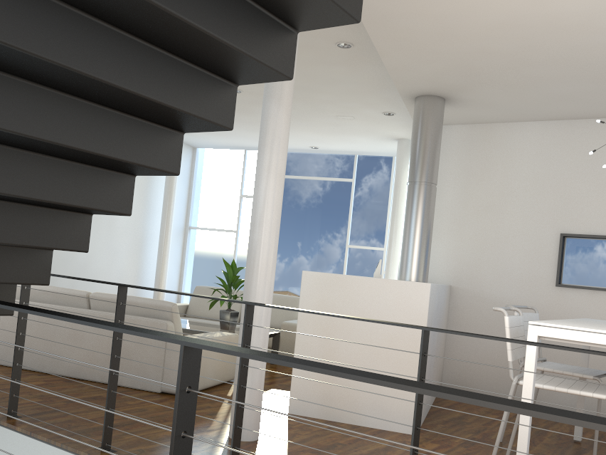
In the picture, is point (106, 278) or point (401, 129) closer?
point (401, 129)

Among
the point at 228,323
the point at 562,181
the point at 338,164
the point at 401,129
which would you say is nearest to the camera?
the point at 562,181

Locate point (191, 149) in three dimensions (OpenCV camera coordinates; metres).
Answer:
(-1.56, -1.08, 8.87)

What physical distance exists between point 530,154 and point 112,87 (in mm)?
3933

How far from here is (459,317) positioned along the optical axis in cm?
519

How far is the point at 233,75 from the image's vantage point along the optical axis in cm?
222

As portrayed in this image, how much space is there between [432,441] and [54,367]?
245 centimetres

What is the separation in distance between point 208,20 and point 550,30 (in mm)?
2178

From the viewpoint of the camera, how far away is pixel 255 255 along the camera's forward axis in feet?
9.99

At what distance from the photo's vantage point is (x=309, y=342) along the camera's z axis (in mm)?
3656

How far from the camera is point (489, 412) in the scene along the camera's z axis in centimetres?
428

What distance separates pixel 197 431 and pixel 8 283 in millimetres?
1138

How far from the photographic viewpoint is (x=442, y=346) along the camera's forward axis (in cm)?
490

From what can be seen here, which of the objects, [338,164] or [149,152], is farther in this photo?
[338,164]

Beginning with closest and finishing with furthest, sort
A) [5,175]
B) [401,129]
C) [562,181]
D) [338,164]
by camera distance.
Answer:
1. [5,175]
2. [562,181]
3. [401,129]
4. [338,164]

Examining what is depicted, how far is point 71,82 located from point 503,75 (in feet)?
9.73

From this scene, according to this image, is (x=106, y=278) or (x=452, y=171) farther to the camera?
(x=106, y=278)

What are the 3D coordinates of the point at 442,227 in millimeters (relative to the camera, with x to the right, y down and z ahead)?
(1184, 2, 5355)

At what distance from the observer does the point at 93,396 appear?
3.58 m

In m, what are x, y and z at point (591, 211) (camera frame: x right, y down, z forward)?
(2.16, -0.12, 4.74)

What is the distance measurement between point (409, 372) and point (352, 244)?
475 centimetres

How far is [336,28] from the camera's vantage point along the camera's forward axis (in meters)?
4.11

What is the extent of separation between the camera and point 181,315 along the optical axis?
6685mm
